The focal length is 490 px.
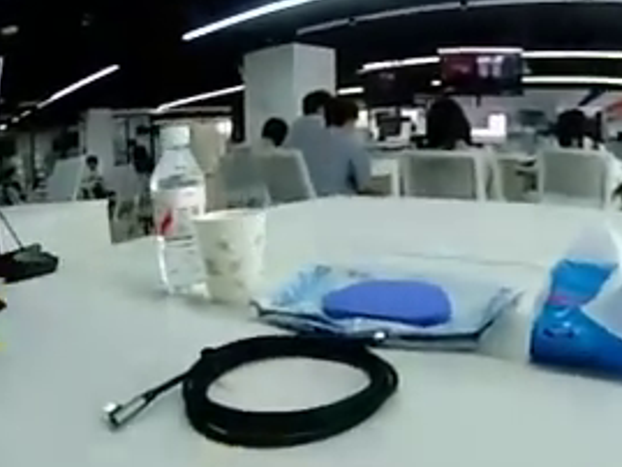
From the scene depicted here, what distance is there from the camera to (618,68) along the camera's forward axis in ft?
15.369

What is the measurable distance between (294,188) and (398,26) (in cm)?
374.5

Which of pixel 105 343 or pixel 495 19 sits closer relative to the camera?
pixel 105 343

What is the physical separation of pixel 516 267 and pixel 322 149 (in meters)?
2.512

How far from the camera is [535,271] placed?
51.2cm

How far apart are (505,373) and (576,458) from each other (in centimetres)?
9.9

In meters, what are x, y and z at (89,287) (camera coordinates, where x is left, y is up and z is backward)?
(0.296, -0.064, -0.600)

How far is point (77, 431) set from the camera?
25.4 centimetres

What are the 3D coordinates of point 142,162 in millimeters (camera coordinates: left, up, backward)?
(1955, 836, -5387)

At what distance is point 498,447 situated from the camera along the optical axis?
0.208m

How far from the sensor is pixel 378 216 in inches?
40.73

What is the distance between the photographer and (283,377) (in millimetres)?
312

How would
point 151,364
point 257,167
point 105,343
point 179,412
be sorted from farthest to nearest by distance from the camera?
point 257,167
point 105,343
point 151,364
point 179,412

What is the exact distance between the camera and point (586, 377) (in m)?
0.263

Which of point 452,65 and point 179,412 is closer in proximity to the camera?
point 179,412

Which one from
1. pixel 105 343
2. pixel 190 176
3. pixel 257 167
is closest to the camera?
pixel 105 343

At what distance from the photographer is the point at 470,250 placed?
642 millimetres

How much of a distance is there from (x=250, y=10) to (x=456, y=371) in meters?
5.108

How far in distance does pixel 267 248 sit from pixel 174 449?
0.522 metres

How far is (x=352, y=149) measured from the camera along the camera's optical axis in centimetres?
297.2

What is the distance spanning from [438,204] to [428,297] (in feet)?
2.688

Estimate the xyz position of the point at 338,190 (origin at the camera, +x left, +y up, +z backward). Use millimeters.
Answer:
(-164, 256, -2929)

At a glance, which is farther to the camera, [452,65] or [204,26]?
[204,26]
